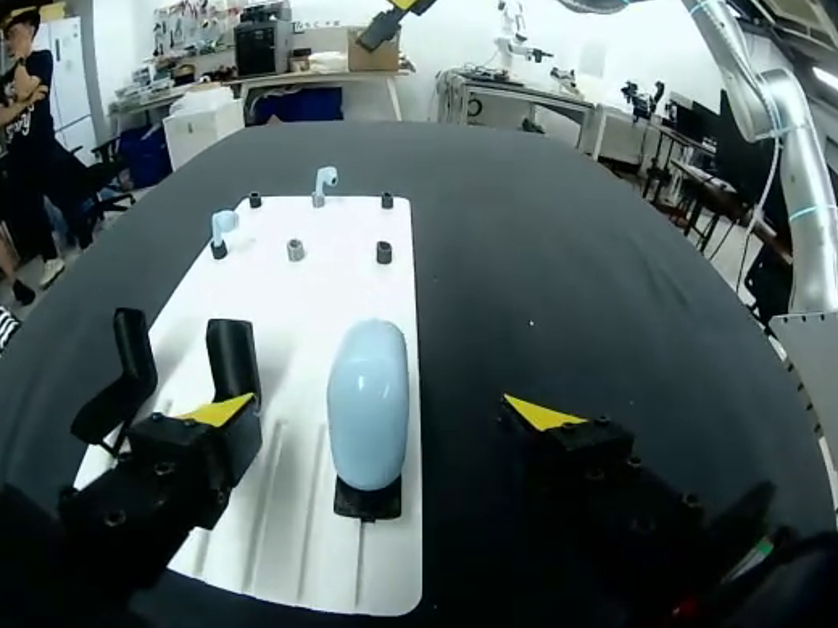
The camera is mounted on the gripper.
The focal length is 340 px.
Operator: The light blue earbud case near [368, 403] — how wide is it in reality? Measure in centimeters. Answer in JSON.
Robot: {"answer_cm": 2}
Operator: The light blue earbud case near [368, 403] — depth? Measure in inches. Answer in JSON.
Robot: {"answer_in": 3}
